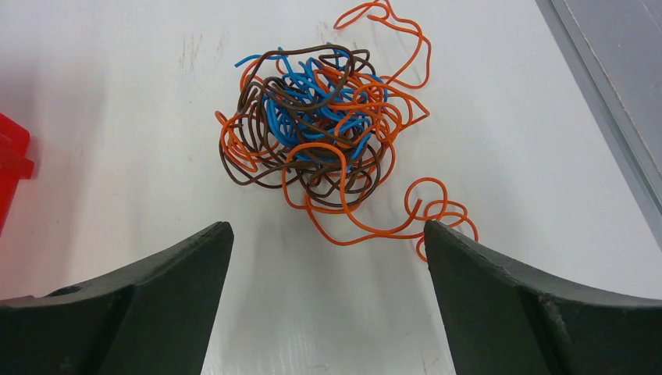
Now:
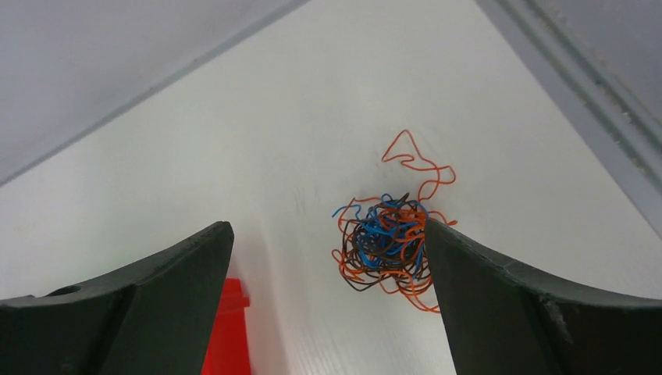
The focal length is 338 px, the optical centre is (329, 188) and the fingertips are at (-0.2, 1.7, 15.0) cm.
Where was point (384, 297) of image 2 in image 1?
[283, 206]
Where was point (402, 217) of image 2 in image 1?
[348, 80]
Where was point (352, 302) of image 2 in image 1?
[226, 203]
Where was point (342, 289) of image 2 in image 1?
[215, 177]
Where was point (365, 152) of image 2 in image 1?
[322, 4]
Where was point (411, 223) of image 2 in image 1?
[360, 91]
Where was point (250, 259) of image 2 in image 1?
[66, 111]
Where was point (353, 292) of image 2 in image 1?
[231, 184]
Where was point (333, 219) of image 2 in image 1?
[236, 70]
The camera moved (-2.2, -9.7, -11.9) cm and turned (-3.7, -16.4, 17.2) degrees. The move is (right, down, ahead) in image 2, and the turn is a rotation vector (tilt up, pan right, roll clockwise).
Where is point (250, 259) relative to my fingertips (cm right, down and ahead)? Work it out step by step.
Same point in image 1: (66, 111)
Lens distortion: small
Without the rotation = (66, 111) rotated by (3.7, 16.4, -17.2) degrees = (182, 159)
Parallax in y = 159 - 259 = -100 px
Pixels from centre = 159 - 188 = -29 px
Depth = (focal length * move down - pixels from centre * move ahead) / parallax = (338 * (-9.7) - (-29) * (-11.9)) / (-100) = (-3278.6 - 345.1) / (-100) = -3623.7 / (-100) = 36.2 cm
Right of the camera = (x - centre x) * depth / focal length = (250 - 329) * 36.2 / 338 = -8.5 cm
Down from the camera = (y - centre y) * depth / focal length = (259 - 188) * 36.2 / 338 = 7.6 cm
Offset = (right, down, depth) - fingertips = (-8.5, 7.6, 36.2) - (-0.2, 1.7, 15.0) = (-8.3, 5.9, 21.2) cm
Would closing now pinch that exact spot? no
